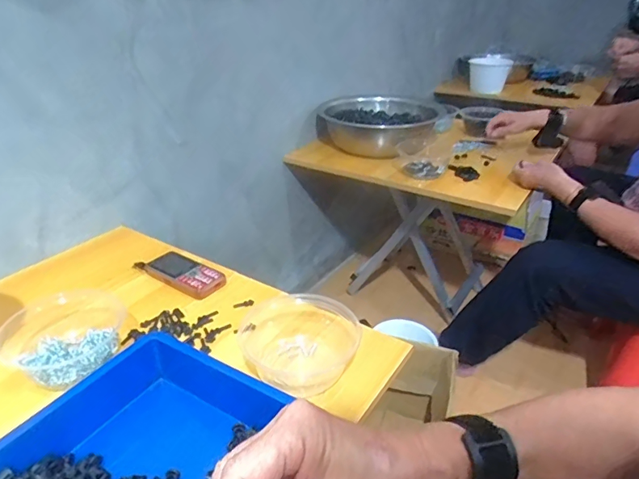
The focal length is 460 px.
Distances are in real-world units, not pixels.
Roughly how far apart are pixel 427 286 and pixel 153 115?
109.7 centimetres

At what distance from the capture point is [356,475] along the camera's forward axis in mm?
253

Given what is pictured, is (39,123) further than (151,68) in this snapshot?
No

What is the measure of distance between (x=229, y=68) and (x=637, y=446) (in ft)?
3.256

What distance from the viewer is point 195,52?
0.940 metres

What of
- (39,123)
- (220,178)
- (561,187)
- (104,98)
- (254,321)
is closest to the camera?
(254,321)

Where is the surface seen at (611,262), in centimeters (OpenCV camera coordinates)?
(54.1, 4.4, 85.9)

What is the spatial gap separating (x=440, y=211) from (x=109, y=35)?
1.199 meters

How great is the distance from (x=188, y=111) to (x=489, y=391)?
101.1 centimetres

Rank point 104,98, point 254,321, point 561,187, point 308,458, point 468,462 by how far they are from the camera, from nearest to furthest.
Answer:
point 308,458
point 468,462
point 254,321
point 104,98
point 561,187

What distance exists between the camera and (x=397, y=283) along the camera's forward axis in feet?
5.091

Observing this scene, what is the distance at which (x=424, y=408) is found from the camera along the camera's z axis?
3.417 feet

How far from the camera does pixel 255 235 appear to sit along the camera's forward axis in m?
1.257

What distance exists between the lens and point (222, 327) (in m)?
0.612

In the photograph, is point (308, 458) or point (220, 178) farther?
point (220, 178)

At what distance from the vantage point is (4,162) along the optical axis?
67.7cm

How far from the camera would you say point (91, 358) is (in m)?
0.526

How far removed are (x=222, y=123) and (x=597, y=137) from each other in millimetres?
914

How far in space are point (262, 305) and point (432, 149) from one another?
28.79 inches

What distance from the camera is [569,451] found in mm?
307

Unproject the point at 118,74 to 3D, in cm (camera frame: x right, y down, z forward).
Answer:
(-34.7, -28.4, 79.3)

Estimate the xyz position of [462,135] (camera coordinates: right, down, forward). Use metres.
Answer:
(0.444, -0.323, 1.440)

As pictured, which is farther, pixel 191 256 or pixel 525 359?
pixel 525 359
